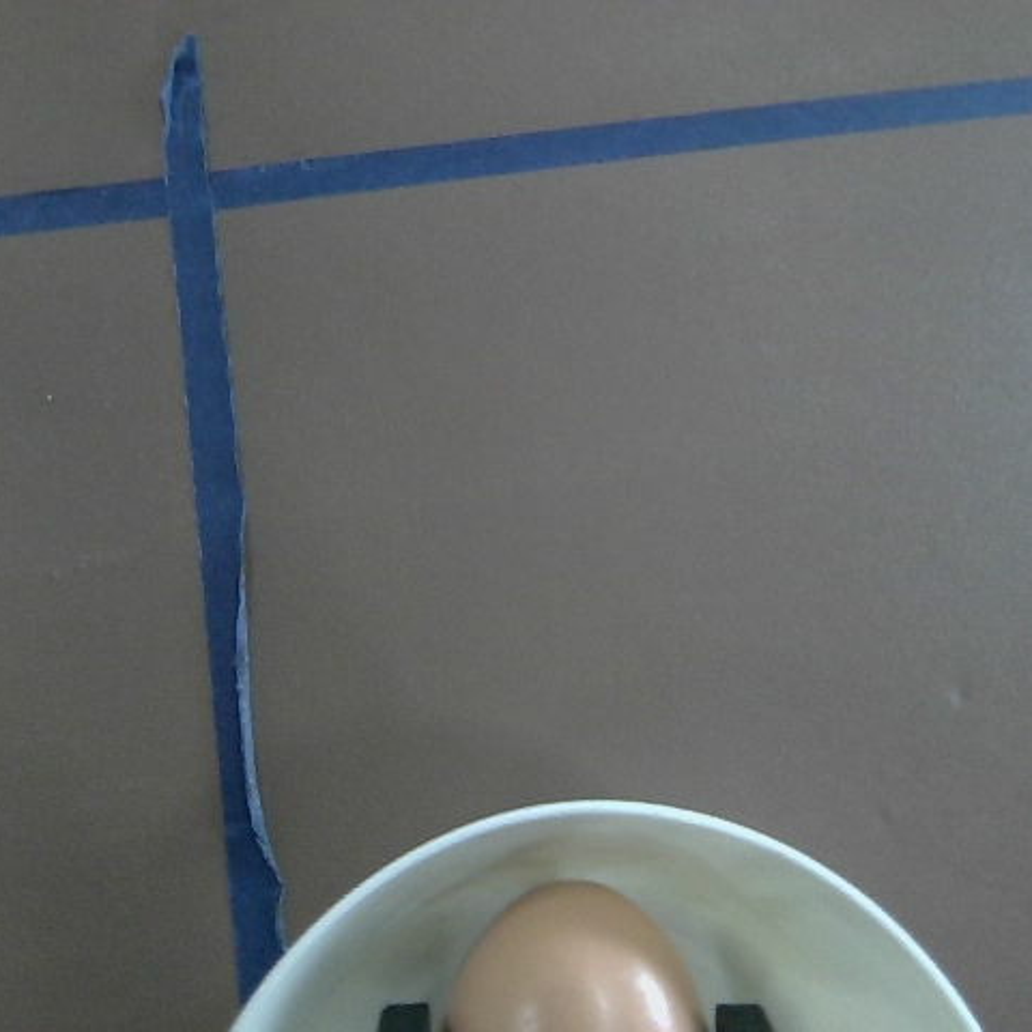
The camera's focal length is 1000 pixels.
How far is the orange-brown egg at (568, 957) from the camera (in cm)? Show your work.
Real span ≈ 3.4 cm
Edge pixels: (469, 957), (680, 957)
Span in the image = 680 - 469 = 211 px
Distance from the camera = focal length × real span / span in the image = 1000 × 3.4 / 211 = 16.1 cm
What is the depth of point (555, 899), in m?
0.166
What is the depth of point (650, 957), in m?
0.158
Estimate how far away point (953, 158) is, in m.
0.237
